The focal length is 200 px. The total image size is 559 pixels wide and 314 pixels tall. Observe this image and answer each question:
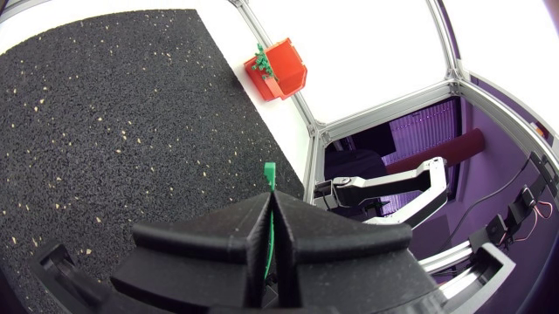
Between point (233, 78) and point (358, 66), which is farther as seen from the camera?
point (358, 66)

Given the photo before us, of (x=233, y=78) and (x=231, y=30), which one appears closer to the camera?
(x=233, y=78)

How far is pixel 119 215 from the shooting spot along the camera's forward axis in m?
0.149

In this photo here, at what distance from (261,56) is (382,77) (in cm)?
57.2

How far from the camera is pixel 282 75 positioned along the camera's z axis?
689mm

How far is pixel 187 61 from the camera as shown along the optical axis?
0.316 meters

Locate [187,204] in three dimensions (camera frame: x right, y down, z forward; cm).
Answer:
(-11.0, 8.1, 23.3)

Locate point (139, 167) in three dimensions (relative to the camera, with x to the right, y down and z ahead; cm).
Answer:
(-15.2, 2.8, 19.1)

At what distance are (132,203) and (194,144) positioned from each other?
133mm

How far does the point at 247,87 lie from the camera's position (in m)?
0.506

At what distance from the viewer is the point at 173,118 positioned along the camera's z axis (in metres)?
0.259

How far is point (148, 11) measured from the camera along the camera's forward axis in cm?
25.0

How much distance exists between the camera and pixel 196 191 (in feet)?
0.839

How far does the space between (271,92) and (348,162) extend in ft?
2.553

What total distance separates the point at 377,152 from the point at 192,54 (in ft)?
6.769

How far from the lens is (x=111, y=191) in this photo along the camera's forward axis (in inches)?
5.93

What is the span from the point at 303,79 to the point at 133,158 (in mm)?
514

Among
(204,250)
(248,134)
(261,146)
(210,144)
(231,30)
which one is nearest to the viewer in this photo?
(204,250)

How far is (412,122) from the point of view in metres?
2.312

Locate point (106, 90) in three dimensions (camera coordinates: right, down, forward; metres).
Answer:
(-0.198, -0.063, 0.171)

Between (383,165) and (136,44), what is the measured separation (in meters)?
1.259

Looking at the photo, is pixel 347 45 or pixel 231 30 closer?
pixel 231 30

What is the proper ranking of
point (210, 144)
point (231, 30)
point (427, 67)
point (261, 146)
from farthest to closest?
point (427, 67), point (231, 30), point (261, 146), point (210, 144)
